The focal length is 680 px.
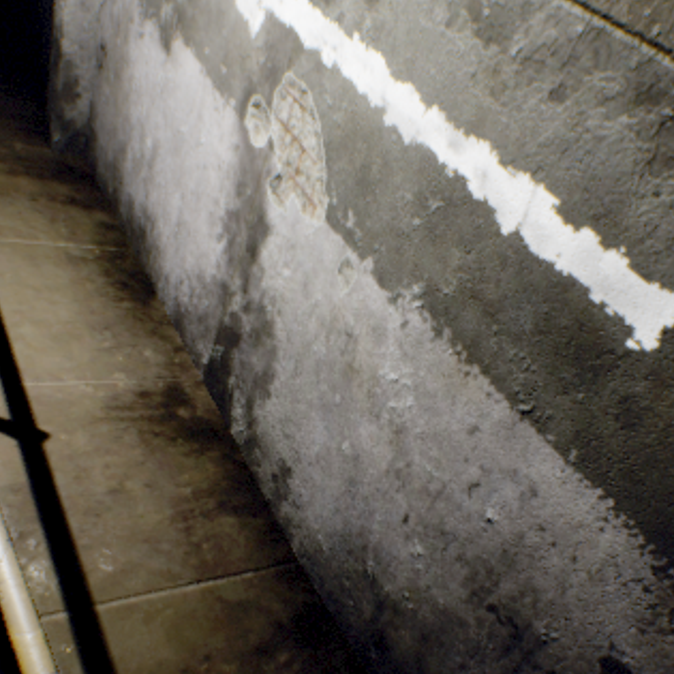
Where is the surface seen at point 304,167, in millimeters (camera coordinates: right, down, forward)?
(-122, -634, 2842)

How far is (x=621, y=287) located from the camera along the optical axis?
1686 mm

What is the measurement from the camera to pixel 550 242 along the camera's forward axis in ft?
6.06

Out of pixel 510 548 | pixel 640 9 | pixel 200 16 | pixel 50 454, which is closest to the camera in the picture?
pixel 640 9

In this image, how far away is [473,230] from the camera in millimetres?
2064

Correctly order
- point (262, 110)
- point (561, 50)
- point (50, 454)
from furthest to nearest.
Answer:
point (262, 110) → point (50, 454) → point (561, 50)

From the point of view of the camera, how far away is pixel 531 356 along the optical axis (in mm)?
1915

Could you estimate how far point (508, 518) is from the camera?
2.00m

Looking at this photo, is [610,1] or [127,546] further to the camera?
[127,546]

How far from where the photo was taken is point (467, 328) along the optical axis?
2104mm

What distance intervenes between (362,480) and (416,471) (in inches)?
12.0

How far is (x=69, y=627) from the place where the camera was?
230 centimetres

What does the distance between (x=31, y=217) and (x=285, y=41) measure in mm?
2290

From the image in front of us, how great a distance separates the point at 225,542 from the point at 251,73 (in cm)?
202

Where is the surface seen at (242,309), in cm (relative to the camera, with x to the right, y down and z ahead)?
(-44, -10, 332)

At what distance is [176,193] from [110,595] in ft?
7.47

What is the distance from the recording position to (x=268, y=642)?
253cm

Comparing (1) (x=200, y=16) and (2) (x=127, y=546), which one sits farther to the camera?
(1) (x=200, y=16)

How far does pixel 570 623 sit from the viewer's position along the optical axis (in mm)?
1831

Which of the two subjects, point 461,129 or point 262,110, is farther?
point 262,110

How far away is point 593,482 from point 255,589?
5.06 feet

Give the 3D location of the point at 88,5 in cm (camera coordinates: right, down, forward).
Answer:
(-158, -206, 482)

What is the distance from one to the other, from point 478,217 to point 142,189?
9.41ft
